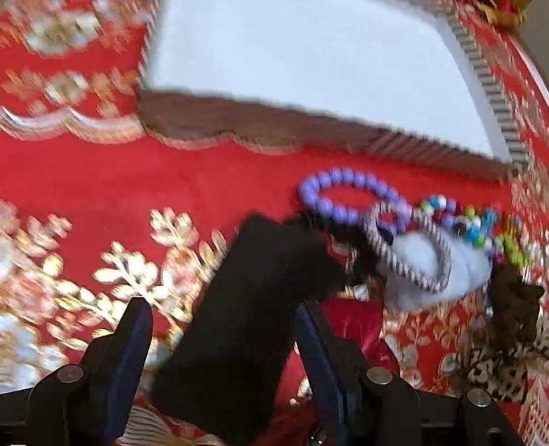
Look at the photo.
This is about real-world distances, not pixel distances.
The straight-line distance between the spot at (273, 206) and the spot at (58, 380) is 15.8cm.
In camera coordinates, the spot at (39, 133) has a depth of 17.8cm.
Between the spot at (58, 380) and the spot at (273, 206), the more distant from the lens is the spot at (273, 206).
